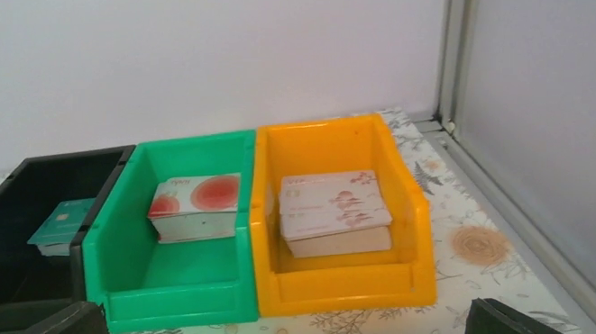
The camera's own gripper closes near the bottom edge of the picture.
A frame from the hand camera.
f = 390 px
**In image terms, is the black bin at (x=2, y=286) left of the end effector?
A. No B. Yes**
B

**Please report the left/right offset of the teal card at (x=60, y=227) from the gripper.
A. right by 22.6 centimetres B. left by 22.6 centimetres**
B

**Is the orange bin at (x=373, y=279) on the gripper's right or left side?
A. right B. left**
A

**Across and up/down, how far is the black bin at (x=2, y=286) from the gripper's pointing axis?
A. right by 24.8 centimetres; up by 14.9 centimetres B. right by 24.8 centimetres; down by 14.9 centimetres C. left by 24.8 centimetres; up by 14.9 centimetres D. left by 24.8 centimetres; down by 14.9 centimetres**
D

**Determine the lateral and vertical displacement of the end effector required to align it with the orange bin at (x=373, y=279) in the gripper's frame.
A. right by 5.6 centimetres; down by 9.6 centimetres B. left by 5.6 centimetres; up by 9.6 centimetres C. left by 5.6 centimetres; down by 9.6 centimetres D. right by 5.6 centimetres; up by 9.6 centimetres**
A

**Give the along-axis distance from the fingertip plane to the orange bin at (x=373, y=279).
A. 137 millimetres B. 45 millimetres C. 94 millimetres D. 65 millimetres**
A

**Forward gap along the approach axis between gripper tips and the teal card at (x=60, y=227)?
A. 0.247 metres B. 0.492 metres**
A

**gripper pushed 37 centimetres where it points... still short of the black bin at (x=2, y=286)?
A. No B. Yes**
A

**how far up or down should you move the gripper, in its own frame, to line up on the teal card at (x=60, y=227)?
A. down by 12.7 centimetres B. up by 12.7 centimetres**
A

